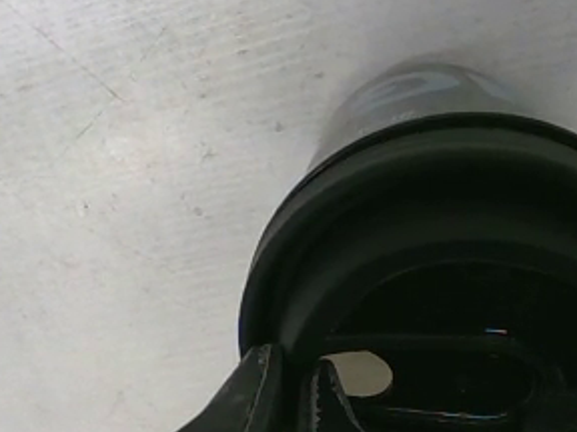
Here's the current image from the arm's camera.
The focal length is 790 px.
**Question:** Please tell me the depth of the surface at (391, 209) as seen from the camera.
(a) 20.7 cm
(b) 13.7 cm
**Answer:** b

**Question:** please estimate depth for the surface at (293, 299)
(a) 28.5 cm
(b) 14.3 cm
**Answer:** b

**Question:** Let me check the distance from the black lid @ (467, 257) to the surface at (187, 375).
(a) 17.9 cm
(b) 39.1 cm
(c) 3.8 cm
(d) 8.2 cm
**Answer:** a

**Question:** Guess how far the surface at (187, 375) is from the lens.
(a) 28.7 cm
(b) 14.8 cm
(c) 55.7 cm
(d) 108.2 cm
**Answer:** a

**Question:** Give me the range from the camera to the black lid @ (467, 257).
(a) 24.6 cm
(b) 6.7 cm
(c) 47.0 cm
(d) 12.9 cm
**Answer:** d

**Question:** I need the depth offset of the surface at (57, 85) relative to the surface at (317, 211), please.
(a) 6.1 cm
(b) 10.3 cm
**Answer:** b

